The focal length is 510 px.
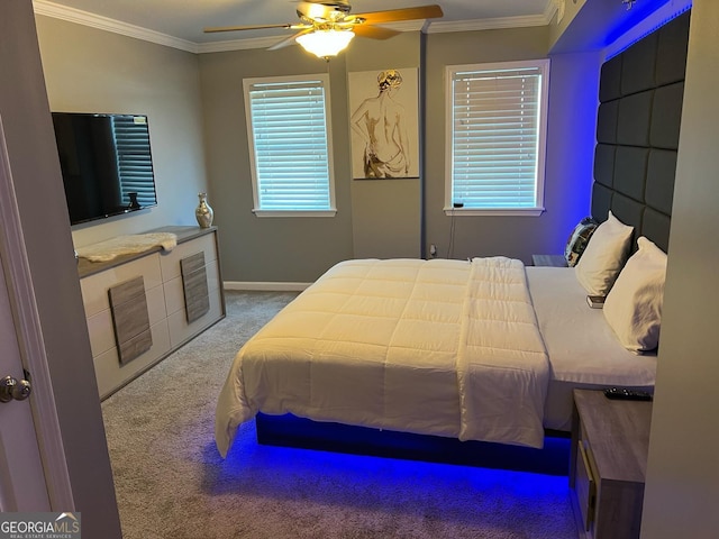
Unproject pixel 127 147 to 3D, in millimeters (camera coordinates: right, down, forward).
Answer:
(-1825, -959, 3986)

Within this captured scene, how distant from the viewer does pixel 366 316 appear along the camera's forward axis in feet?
8.93

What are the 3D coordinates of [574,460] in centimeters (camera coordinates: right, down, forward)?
(91, 81, 214)

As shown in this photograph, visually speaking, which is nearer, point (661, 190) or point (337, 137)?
point (661, 190)

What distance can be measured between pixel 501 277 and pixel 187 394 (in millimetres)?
2207

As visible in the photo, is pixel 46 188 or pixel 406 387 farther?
pixel 406 387

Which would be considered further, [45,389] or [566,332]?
[566,332]

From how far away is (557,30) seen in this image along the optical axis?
381 cm

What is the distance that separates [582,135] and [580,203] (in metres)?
0.60

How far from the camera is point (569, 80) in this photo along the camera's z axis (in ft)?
14.3

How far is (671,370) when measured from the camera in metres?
1.04

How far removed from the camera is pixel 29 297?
1.27 metres

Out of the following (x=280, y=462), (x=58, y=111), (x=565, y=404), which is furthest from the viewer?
(x=58, y=111)

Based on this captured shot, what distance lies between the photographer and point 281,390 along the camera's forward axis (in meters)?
2.42

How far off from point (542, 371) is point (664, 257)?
30.7 inches

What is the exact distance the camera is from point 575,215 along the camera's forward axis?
15.2 feet

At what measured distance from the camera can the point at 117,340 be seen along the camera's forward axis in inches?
132

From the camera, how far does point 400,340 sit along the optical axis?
2400 millimetres

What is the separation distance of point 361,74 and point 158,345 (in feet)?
9.51

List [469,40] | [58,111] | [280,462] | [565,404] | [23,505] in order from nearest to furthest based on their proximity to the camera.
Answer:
[23,505], [565,404], [280,462], [58,111], [469,40]

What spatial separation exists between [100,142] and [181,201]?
124cm

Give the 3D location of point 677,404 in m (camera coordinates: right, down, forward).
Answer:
(0.63, 0.27, 1.00)

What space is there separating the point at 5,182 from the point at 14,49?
327 mm
